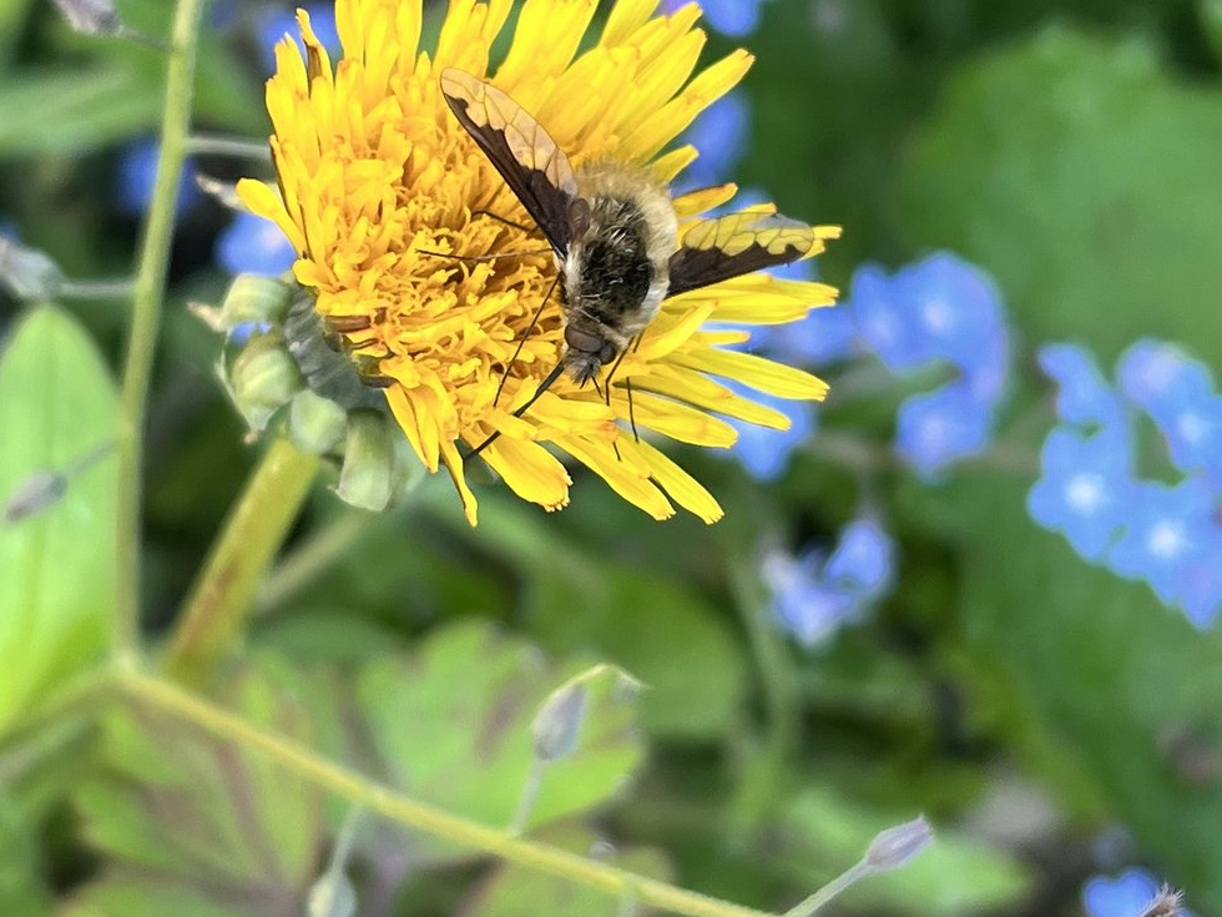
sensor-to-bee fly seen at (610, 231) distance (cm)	11.4
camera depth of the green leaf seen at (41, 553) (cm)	14.4
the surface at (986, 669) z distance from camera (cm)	19.6
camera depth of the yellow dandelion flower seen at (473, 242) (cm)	11.4
